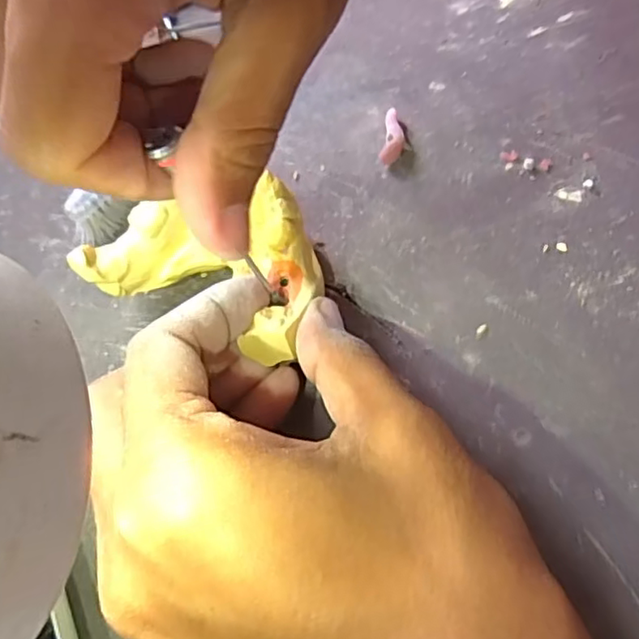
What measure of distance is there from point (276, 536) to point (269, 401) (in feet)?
0.236

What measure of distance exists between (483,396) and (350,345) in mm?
47

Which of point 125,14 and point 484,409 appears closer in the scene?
point 125,14

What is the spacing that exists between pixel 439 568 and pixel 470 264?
0.365 ft

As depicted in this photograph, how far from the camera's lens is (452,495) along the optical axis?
0.405 ft

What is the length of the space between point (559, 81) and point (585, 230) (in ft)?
0.217

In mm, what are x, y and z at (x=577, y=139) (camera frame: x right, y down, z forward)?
(93, -64, 211)

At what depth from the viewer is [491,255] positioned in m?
0.199

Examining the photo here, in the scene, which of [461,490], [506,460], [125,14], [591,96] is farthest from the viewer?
[591,96]

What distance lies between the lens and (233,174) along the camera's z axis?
0.442 ft

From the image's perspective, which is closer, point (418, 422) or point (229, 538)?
point (229, 538)

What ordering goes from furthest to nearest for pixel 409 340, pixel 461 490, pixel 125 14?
pixel 409 340
pixel 461 490
pixel 125 14

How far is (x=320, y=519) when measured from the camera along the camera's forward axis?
0.114m

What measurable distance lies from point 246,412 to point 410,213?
88 mm

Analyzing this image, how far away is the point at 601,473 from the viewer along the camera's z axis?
6.52 inches

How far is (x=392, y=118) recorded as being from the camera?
0.733ft

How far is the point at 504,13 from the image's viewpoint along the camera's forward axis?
243mm

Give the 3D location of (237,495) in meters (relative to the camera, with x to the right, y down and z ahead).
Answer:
(-0.014, 0.032, 0.114)

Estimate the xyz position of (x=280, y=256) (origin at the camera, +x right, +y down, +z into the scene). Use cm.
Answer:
(-1.1, -1.9, 18.7)

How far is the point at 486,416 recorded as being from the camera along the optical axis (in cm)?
17.9

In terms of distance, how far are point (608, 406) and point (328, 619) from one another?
0.108 meters

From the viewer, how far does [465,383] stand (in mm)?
184

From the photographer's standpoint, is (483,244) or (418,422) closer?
(418,422)
